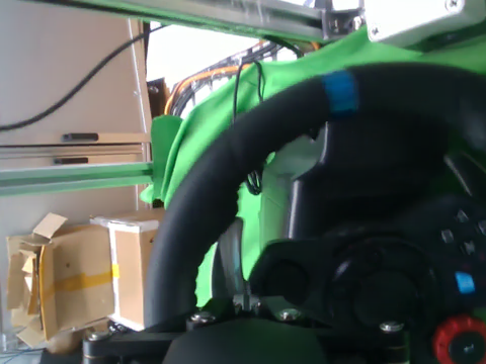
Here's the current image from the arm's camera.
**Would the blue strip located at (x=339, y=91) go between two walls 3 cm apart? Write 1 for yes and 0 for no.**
1

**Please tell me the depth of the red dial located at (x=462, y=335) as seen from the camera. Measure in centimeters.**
about 26 cm

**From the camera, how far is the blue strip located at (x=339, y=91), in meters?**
about 0.23 m

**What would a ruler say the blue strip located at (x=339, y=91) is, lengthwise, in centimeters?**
about 2 cm

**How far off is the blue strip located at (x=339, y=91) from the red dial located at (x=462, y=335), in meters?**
about 0.16 m

